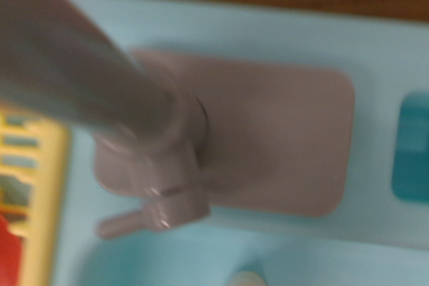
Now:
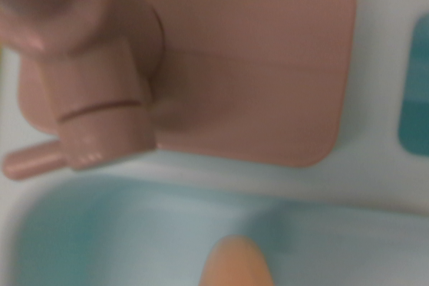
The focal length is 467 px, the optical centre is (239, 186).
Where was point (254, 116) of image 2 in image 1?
[276, 179]
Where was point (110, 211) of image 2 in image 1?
[150, 241]
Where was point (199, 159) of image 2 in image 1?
[233, 210]
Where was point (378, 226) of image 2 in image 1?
[377, 252]
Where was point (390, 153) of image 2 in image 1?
[383, 203]
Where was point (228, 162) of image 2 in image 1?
[255, 212]
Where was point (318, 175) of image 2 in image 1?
[327, 221]
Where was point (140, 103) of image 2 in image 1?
[198, 183]
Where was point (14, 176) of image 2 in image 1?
[105, 236]
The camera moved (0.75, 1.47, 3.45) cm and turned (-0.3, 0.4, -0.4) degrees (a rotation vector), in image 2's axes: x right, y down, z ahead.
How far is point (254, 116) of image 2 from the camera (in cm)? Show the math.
Same point in image 1: (276, 179)
Lens distortion: small
Without the rotation = (276, 179) rotated by (0.3, -0.4, 0.4) degrees = (273, 177)
Shift in y = 177 - 116 = 61 px
Pixels from centre = 177 - 186 = -9 px
Depth = (focal length * move down - pixels from centre * move ahead) / shift = (467 * 1.47 - (-9) * 3.45) / 61 = (686.49 - (-31.05)) / 61 = 717.54 / 61 = 11.8 cm
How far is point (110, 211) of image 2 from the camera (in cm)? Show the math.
Same point in image 1: (150, 241)
Lens distortion: small
Without the rotation = (150, 241) rotated by (0.3, -0.4, 0.4) degrees = (146, 238)
Shift in x = 146 - 110 = 36 px
Pixels from centre = 146 - 239 = -93 px
Depth = (focal length * move right - pixels from centre * move ahead) / shift = (467 * 0.75 - (-93) * 3.45) / 36 = (350.25 - (-320.85)) / 36 = 671.1 / 36 = 18.6 cm
